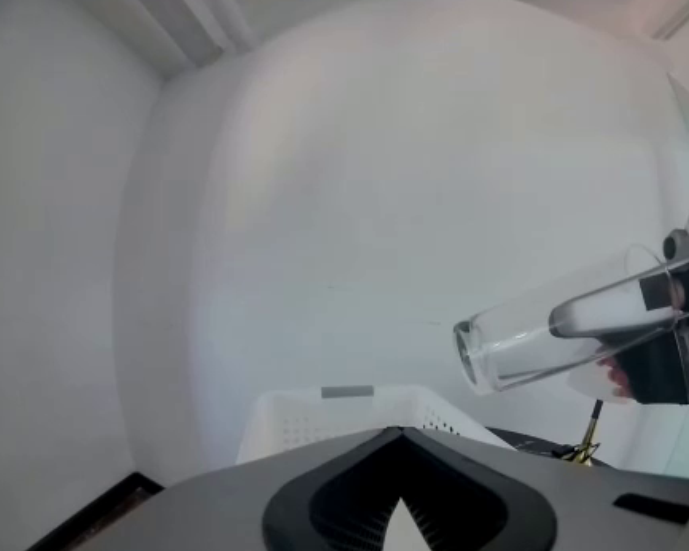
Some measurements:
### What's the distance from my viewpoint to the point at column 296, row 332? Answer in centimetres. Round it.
67cm.

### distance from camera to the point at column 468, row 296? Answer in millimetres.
567mm.

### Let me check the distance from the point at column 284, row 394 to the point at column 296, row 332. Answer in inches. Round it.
14in.

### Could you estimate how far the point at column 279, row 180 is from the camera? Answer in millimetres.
718mm.

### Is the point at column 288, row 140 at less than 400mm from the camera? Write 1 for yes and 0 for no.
0

